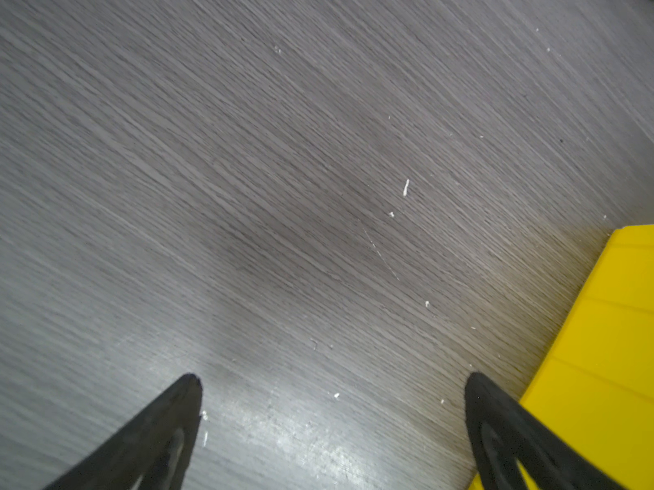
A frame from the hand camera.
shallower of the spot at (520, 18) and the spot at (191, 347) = the spot at (191, 347)
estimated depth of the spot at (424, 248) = 167 mm
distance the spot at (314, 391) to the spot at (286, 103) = 146 mm
